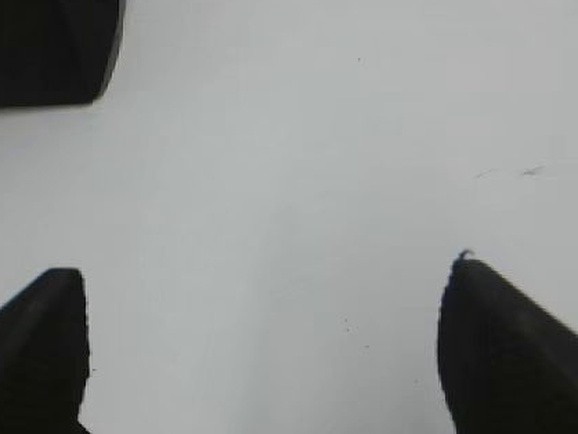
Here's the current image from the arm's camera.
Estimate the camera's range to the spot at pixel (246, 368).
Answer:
That's 12.6 inches.
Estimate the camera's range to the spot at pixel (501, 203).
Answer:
That's 14.0 inches.
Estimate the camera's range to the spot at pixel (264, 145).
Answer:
That's 14.9 inches.
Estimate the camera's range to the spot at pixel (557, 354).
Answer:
That's 3.5 inches.
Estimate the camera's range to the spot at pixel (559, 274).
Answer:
That's 13.2 inches.
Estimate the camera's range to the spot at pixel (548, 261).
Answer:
That's 13.4 inches.
